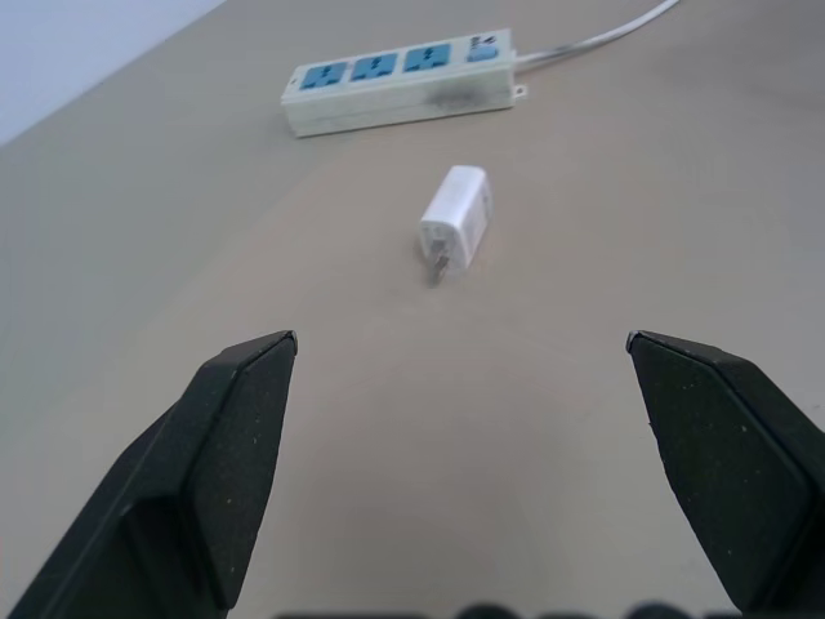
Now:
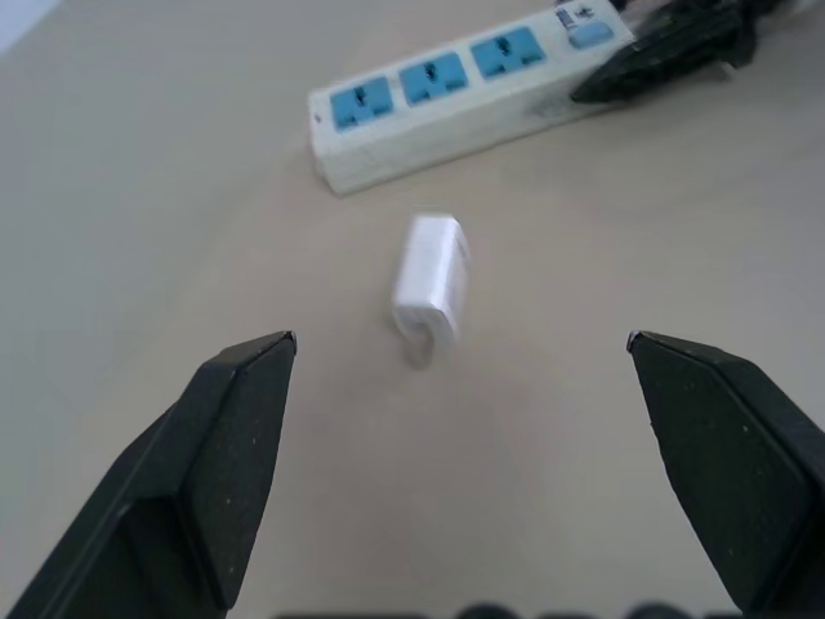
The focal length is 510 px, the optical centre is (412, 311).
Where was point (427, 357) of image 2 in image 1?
[441, 280]
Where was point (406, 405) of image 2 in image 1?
[415, 310]
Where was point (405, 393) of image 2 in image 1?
[416, 302]
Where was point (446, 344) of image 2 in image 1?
[459, 272]
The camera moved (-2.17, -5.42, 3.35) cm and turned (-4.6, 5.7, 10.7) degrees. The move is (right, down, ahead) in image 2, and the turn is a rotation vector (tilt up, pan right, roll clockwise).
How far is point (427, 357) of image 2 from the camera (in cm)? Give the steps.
Match in image 1: (441, 280)
Lens distortion: small
Corrected for the turn = (441, 280) rotated by (4.6, -5.7, -10.7) degrees = (380, 239)
Shift in y = 239 - 357 = -118 px
Pixels from centre = 239 - 311 = -72 px
Depth = (focal length * move down - pixels from centre * move ahead) / shift = (510 * (-5.42) - (-72) * 3.35) / (-118) = (-2764.2 - (-241.2)) / (-118) = -2523 / (-118) = 21.4 cm
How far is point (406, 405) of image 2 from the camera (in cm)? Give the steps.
Match in image 1: (415, 310)
Lens distortion: small
Corrected for the turn = (415, 310) rotated by (4.6, -5.7, -10.7) degrees = (360, 273)
Shift in y = 273 - 405 = -132 px
Pixels from centre = 273 - 311 = -38 px
Depth = (focal length * move down - pixels from centre * move ahead) / shift = (510 * (-5.42) - (-38) * 3.35) / (-132) = (-2764.2 - (-127.3)) / (-132) = -2636.9 / (-132) = 20.0 cm
